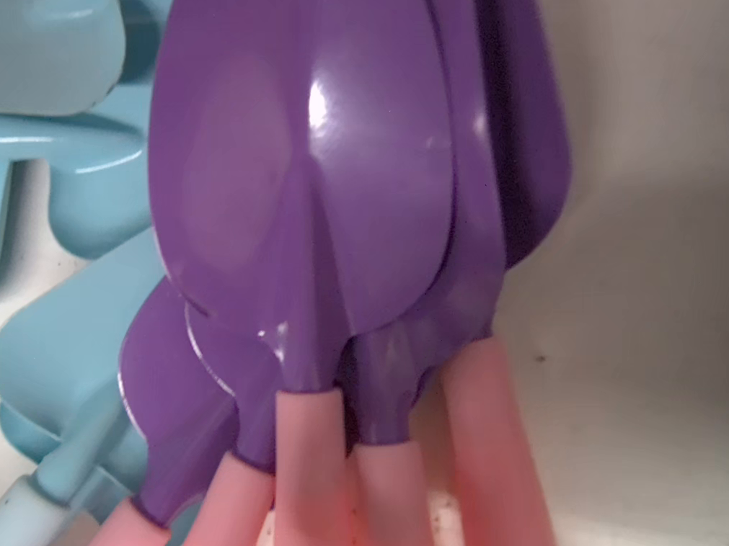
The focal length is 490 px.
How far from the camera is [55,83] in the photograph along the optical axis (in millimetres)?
123

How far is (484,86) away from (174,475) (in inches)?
4.63

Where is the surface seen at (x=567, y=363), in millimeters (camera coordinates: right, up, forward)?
(56, -24, 143)

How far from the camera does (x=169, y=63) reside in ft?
0.35

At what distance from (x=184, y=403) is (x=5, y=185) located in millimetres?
85

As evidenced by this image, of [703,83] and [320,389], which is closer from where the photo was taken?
[320,389]

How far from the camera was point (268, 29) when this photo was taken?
101mm

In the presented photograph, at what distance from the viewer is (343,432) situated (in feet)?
0.38

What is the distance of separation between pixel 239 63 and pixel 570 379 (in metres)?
0.12

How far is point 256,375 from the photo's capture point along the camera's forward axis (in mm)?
119

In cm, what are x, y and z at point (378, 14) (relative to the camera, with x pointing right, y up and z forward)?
(0.2, 4.5, 9.7)

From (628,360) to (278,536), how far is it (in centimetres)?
10.3

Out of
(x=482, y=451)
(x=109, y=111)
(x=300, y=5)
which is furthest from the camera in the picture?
(x=109, y=111)

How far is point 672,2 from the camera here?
14.2 cm

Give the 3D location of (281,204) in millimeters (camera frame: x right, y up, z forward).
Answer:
(-19, 14, 106)

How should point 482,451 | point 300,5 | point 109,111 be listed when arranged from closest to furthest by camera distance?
1. point 300,5
2. point 482,451
3. point 109,111

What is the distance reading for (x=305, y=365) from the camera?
0.370 ft

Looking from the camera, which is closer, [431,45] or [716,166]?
[431,45]

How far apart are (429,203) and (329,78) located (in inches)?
1.23

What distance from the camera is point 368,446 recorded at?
0.12m

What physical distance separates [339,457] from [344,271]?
41 millimetres

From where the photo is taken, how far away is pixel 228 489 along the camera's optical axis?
0.378 feet
